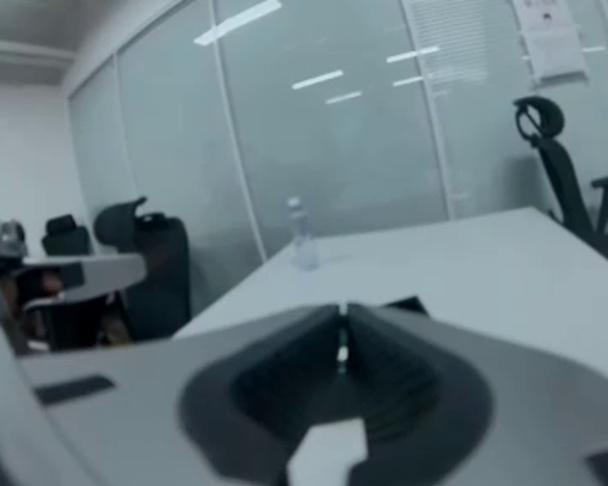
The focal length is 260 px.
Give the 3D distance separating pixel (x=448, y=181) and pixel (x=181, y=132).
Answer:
65.6 inches.
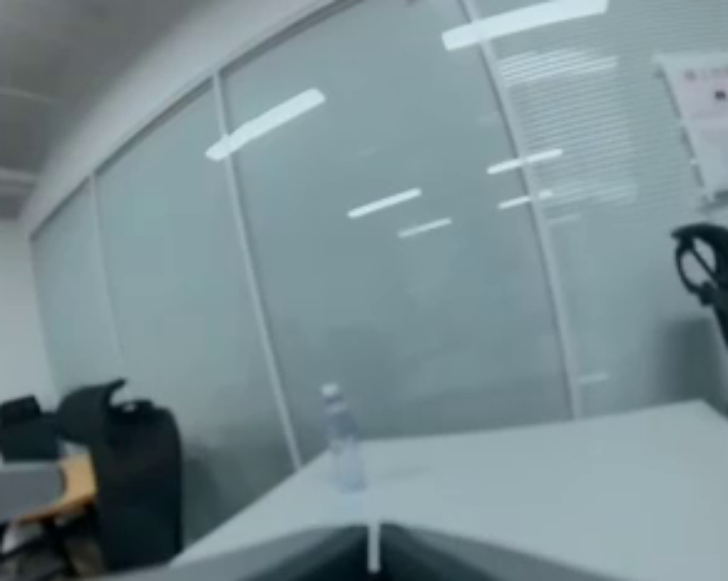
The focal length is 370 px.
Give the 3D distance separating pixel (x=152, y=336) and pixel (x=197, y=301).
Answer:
16.3 inches.
